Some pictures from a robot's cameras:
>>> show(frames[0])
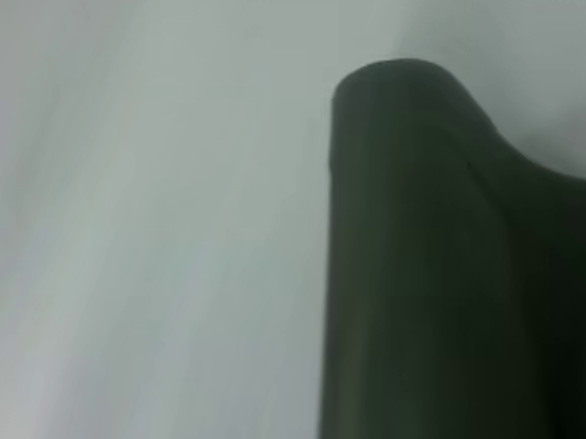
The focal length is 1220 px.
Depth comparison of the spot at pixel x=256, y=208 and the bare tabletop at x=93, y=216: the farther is the bare tabletop at x=93, y=216.
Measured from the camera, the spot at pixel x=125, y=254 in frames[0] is 44.0 centimeters away.
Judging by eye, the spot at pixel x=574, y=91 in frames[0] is 30.9 centimeters from the camera.
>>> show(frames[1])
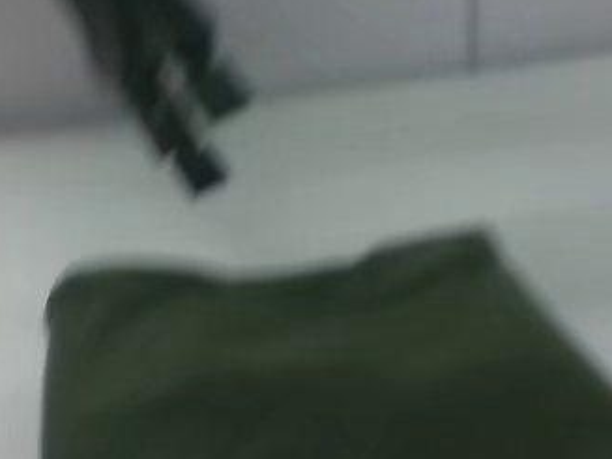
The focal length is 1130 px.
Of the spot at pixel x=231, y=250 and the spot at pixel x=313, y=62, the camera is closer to the spot at pixel x=231, y=250.
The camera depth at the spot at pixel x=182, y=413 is 40.8 centimeters.
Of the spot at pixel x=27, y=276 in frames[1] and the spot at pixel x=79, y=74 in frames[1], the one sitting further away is the spot at pixel x=79, y=74 in frames[1].
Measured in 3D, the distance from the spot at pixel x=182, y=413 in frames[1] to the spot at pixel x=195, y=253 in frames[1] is 16.0 centimeters.
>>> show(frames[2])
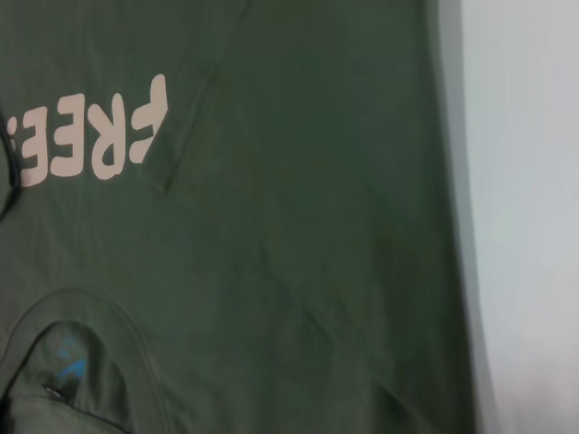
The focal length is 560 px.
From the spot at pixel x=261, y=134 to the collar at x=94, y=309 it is 15.2 centimeters.
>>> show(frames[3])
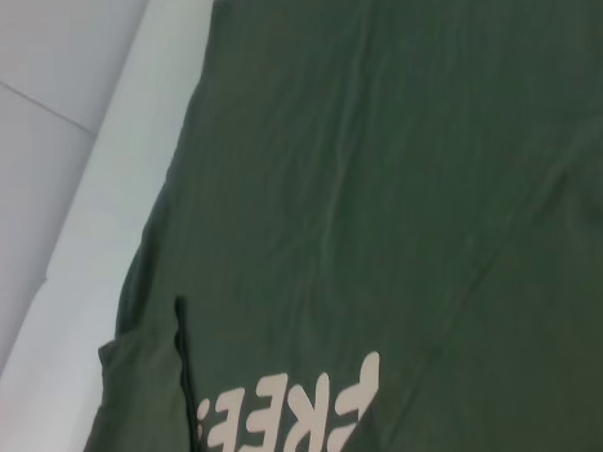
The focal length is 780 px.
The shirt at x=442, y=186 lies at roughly 38.7 centimeters from the camera.
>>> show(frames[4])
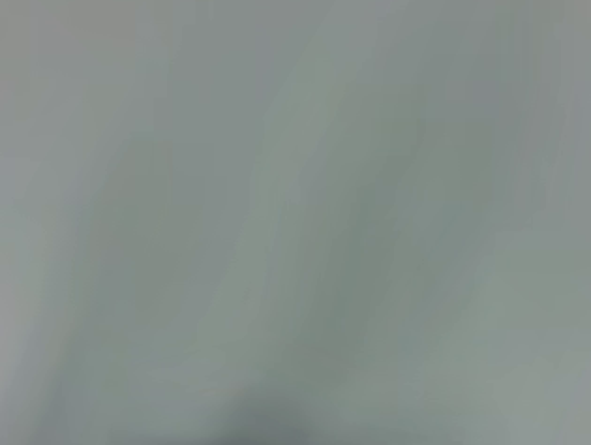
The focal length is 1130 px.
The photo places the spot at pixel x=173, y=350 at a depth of 37.4 centimeters.
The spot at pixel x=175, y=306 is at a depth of 38.3 centimeters.
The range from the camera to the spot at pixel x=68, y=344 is 41.7 centimeters.
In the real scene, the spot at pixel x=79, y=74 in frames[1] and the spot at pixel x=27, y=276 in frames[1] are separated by 25.3 centimeters, point to point.
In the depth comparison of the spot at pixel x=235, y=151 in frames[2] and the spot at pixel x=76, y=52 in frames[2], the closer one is the spot at pixel x=235, y=151 in frames[2].
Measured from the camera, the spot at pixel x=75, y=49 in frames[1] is 76.0 centimeters away.
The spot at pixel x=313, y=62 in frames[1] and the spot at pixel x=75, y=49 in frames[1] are 16.1 centimeters apart.
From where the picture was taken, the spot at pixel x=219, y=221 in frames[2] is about 28.1 centimeters away.
